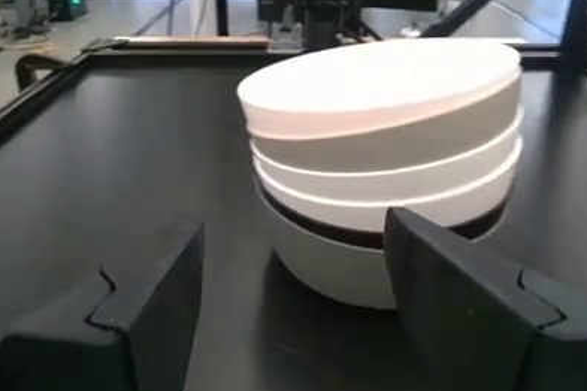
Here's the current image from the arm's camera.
The distance from the fingertips to the bowl @ (x=410, y=182) is 13.2 centimetres.
